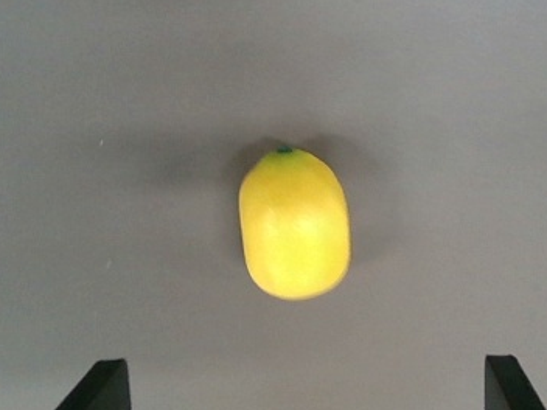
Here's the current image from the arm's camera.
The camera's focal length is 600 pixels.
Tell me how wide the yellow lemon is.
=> 58 mm
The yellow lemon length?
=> 83 mm
